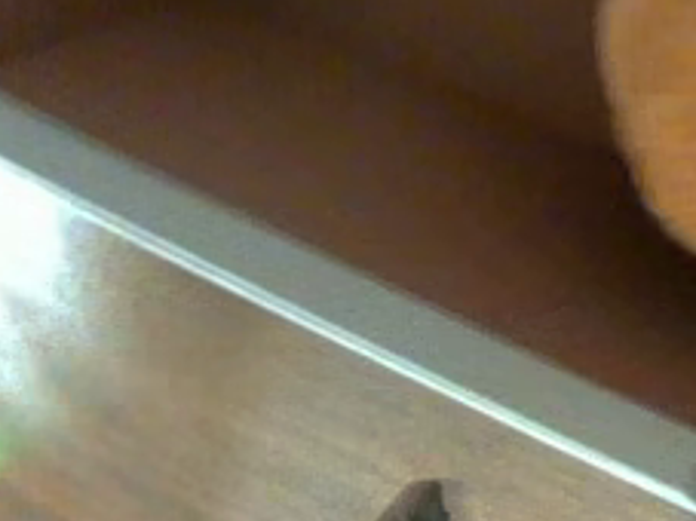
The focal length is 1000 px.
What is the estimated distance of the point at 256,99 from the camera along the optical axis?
21.0cm

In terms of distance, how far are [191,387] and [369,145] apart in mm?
140

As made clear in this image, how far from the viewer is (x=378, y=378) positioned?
0.933 feet

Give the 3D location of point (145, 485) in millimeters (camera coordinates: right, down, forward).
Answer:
(-64, 73, 356)

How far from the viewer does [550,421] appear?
0.15 metres

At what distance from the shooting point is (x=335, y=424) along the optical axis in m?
0.30

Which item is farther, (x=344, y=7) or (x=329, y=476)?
(x=329, y=476)

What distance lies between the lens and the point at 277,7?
0.786 ft

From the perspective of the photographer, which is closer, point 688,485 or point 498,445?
point 688,485

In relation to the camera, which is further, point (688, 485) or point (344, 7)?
point (344, 7)

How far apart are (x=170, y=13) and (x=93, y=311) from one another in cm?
13.0

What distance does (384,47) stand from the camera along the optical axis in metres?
0.23

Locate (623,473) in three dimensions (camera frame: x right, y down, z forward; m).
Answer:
(0.042, 0.032, 0.148)

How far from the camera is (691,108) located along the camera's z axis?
0.13 meters

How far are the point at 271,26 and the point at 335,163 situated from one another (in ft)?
0.18

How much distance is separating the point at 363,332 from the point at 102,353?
0.625ft

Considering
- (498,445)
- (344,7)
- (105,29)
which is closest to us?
(105,29)

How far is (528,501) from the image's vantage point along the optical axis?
278mm

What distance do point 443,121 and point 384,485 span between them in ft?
0.41

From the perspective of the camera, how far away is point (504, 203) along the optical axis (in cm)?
20.0

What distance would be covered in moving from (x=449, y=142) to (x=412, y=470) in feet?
0.38

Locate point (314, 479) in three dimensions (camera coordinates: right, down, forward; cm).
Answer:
(-0.8, 6.6, 31.5)

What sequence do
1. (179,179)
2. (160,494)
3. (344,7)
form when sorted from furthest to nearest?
(160,494)
(344,7)
(179,179)
